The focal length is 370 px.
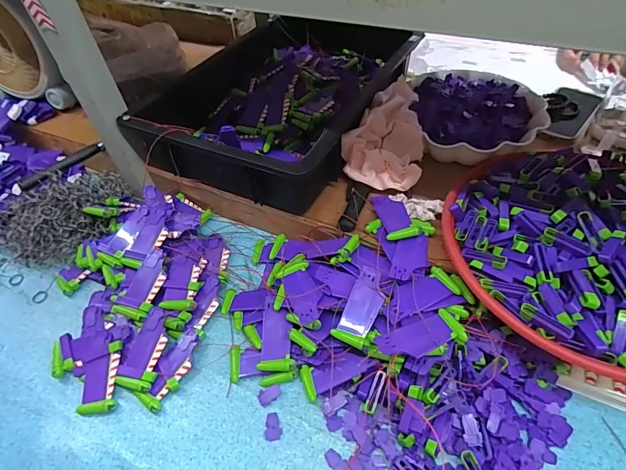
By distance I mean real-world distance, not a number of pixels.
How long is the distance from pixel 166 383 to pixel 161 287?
4.62 inches

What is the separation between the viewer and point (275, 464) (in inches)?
14.62

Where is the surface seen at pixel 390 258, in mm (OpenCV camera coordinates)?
(92, 27, 439)

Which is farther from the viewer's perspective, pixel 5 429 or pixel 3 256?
pixel 3 256

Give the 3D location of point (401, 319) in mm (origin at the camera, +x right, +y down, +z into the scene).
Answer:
(94, 90, 393)

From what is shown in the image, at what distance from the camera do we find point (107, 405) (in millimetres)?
412

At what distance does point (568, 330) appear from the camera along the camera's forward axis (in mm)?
345

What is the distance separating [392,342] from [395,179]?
0.741 feet

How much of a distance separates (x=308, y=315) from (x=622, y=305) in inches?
12.09

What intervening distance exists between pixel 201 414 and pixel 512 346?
1.114ft

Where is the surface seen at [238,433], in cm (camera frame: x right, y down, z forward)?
(-7.9, 20.8, 39.2)

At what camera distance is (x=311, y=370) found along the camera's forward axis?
0.42 metres

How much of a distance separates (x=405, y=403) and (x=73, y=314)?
0.44m

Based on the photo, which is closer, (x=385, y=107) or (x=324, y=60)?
(x=385, y=107)

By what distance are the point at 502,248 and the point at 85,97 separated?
56.1cm

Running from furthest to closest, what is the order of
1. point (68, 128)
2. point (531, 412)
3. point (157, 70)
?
1. point (68, 128)
2. point (157, 70)
3. point (531, 412)

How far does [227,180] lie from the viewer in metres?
0.53

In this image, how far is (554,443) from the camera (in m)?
0.36

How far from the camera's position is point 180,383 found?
42.6cm

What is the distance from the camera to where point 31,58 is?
2.243 feet

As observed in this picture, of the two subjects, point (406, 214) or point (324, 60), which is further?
point (324, 60)

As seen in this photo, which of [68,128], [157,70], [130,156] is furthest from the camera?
[68,128]

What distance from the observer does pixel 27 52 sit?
67.2cm
